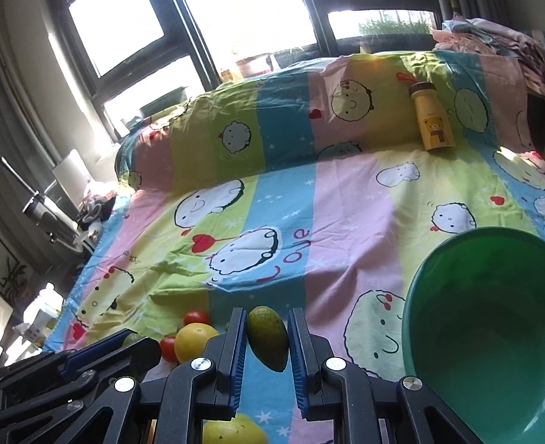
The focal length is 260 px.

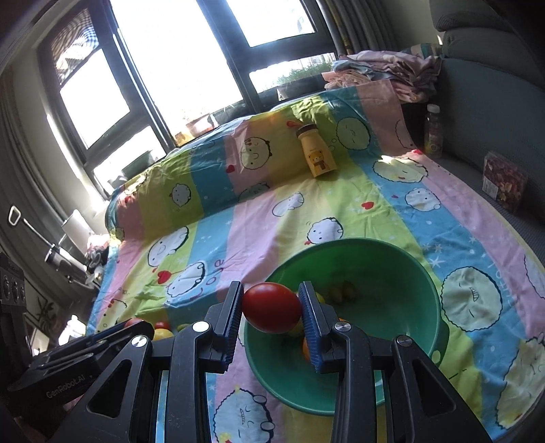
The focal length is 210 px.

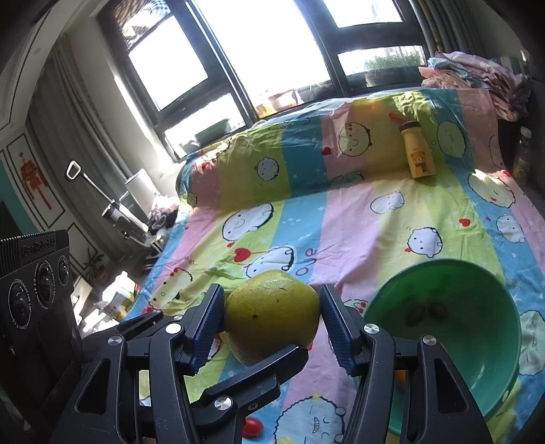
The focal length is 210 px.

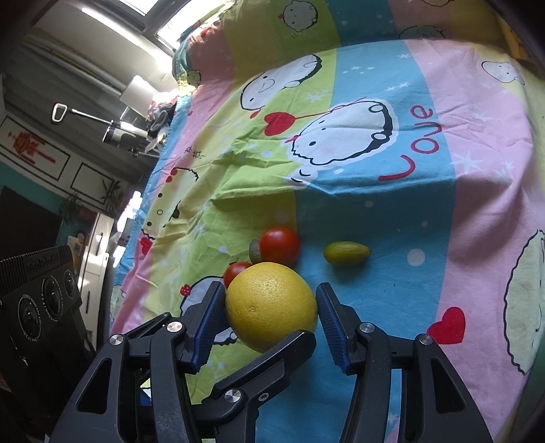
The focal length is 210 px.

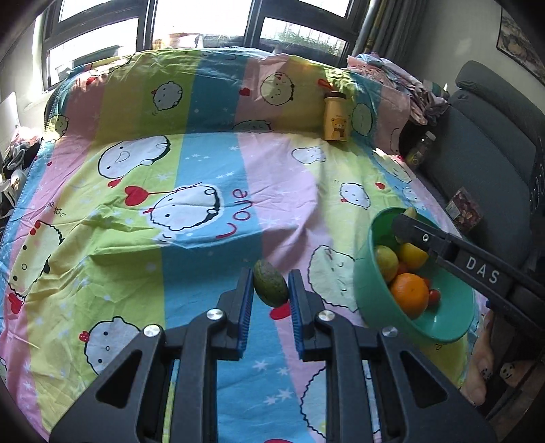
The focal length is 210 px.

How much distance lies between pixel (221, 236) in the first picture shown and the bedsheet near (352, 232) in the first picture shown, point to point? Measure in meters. 0.211 m
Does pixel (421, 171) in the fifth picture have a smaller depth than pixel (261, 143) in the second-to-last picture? No
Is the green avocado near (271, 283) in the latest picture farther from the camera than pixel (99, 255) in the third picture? No
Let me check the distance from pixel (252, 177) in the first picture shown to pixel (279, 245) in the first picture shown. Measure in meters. 0.239 m
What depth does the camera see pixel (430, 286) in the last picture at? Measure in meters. 0.261 m
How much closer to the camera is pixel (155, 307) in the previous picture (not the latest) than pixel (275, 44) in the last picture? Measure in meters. 0.659 m
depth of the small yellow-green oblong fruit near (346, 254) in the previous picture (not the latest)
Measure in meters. 0.136 m
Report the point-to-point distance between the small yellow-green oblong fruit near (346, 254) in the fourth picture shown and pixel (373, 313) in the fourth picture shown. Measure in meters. 0.046 m
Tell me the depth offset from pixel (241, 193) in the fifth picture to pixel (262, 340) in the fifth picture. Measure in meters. -0.118 m
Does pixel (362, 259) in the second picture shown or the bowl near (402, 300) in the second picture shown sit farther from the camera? Pixel (362, 259) in the second picture shown
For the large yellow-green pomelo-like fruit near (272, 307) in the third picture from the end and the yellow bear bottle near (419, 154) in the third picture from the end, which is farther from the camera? The yellow bear bottle
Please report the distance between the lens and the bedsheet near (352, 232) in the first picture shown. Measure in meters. 0.320 m
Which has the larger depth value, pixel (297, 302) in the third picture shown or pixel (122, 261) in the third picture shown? Pixel (122, 261) in the third picture shown
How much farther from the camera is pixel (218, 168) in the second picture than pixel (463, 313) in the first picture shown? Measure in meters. 0.408 m
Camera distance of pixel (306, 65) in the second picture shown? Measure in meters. 1.034 m
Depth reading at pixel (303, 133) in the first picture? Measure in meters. 0.538 m
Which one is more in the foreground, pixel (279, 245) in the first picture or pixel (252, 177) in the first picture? Pixel (279, 245) in the first picture
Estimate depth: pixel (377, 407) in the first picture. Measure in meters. 0.059 m
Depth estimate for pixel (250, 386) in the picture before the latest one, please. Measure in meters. 0.069 m
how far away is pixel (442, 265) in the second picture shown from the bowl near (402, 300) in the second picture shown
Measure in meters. 0.111 m
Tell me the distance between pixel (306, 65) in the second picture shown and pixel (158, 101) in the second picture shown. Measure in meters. 0.966 m
